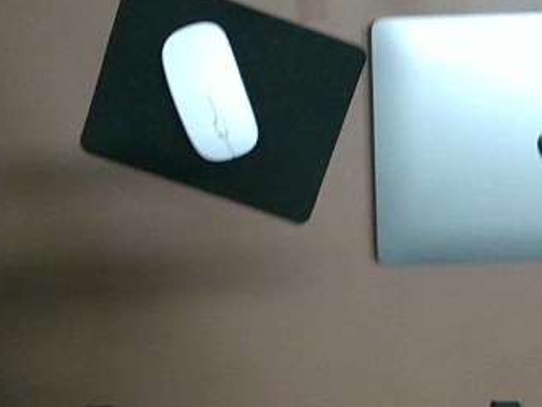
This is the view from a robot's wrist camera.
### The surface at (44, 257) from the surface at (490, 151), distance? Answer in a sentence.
The estimated distance from the surface at (490, 151) to the surface at (44, 257) is 401 mm.

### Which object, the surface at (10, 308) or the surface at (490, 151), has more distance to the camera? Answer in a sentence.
Depth comparison of the surface at (10, 308) and the surface at (490, 151): the farther is the surface at (10, 308).

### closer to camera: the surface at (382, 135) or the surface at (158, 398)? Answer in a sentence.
The surface at (382, 135) and the surface at (158, 398) differ in depth, and the closer of them is the surface at (382, 135).

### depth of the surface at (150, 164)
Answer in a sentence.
As far as I can tell, the surface at (150, 164) is 555 mm from the camera.

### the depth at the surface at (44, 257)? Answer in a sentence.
Seen from the camera, the surface at (44, 257) lies at a depth of 586 mm.

